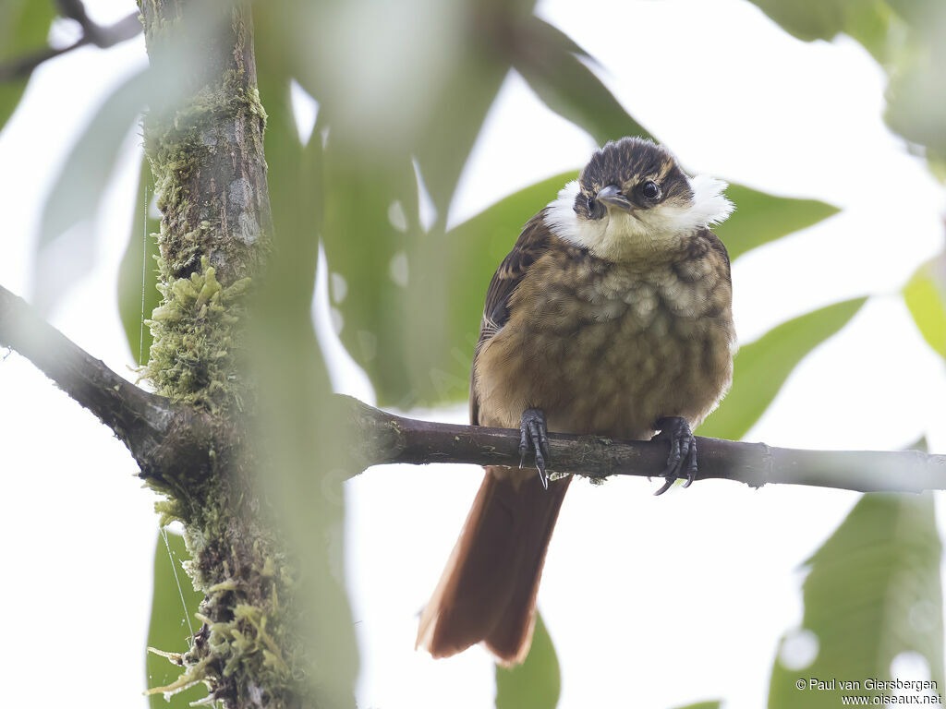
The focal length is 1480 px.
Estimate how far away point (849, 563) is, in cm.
41.9
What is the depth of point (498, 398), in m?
0.479
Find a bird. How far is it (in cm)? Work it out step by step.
Position in the image: (587, 366)
Edges: (450, 654), (673, 159)
Span in pixels = sqrt((673 - 450)^2 + (654 - 159)^2) = 543 px
Actual span: about 17.5 cm
Distance = focal length * actual span / span in pixels = 1480 * 17.5 / 543 = 47.7 cm
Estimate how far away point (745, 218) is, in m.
0.415
